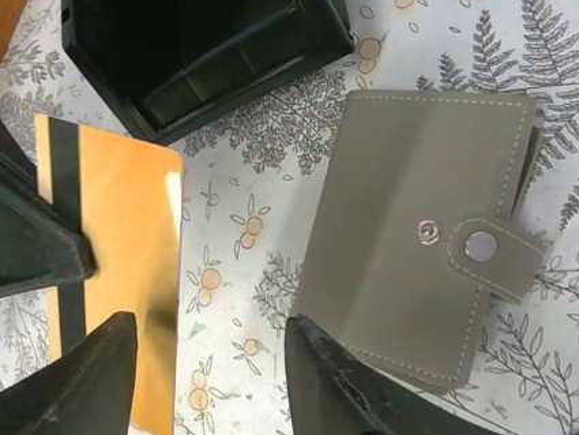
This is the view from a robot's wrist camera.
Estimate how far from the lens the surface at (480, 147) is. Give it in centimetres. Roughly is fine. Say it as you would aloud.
twenty-two centimetres
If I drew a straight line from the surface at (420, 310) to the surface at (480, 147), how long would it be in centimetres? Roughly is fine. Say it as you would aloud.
six centimetres
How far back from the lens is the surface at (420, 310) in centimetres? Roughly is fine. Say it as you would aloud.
twenty-two centimetres
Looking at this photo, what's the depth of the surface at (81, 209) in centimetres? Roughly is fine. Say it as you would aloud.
sixteen centimetres
